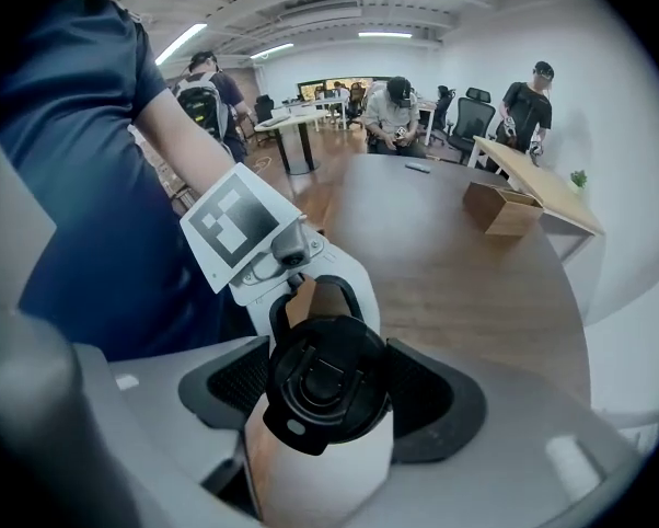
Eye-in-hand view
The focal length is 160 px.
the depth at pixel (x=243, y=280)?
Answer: 136mm
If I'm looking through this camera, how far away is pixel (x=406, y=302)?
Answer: 295mm
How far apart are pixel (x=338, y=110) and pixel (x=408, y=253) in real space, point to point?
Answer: 4731mm
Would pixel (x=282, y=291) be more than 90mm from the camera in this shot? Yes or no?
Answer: yes
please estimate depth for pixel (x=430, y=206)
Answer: 430mm
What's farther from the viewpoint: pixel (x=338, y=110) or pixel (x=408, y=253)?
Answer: pixel (x=338, y=110)
